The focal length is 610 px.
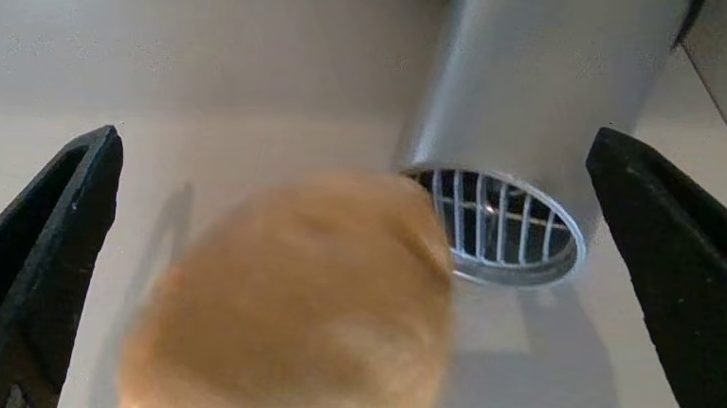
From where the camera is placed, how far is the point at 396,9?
0.255 m

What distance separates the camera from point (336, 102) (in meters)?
0.228

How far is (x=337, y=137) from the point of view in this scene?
220 millimetres

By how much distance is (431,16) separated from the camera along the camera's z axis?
0.256 meters

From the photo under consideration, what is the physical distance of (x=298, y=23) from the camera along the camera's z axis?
247mm

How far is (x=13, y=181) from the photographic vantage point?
19.2cm

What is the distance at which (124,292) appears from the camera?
0.593 ft

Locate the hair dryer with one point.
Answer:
(554,58)

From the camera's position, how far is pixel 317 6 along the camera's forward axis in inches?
9.95
